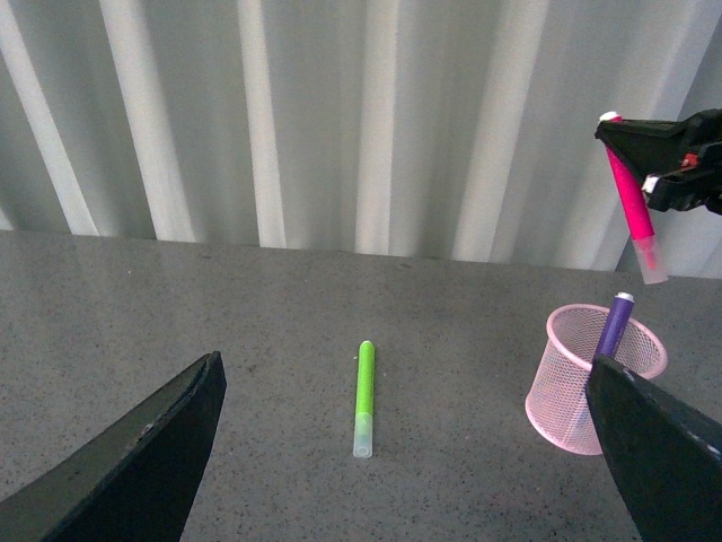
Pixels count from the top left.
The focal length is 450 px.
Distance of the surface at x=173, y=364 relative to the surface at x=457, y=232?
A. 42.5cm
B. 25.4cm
A. 42.5cm
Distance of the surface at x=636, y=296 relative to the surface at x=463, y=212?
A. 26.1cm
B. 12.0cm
A. 26.1cm
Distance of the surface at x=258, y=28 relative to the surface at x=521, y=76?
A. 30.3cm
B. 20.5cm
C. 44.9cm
A. 30.3cm
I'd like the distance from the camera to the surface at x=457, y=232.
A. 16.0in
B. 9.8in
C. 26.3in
C. 26.3in
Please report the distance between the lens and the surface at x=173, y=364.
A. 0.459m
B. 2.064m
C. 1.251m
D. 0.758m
A. 0.459m
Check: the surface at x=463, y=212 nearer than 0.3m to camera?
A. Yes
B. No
B. No
